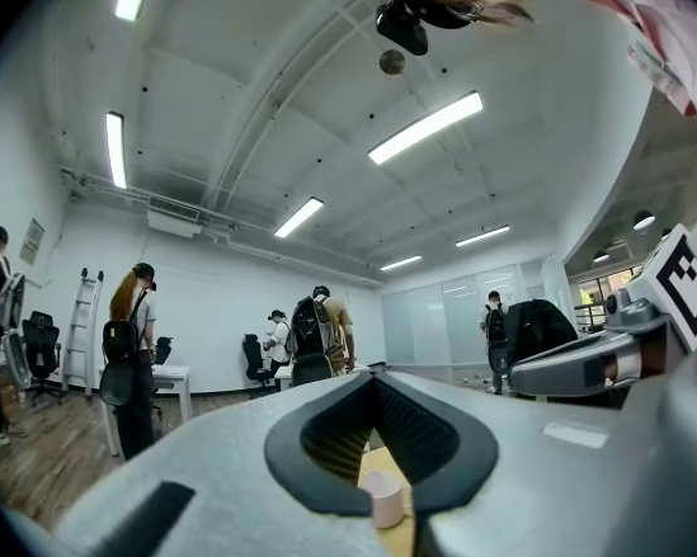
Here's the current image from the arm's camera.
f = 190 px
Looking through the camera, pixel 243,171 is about 7.9 ft away.
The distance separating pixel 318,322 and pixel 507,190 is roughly 14.5 ft.
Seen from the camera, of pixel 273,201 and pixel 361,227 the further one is pixel 361,227.
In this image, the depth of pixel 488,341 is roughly 6.9 ft.
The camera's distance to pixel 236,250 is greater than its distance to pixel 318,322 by 7.5 ft.
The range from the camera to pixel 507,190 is 9.9 ft.
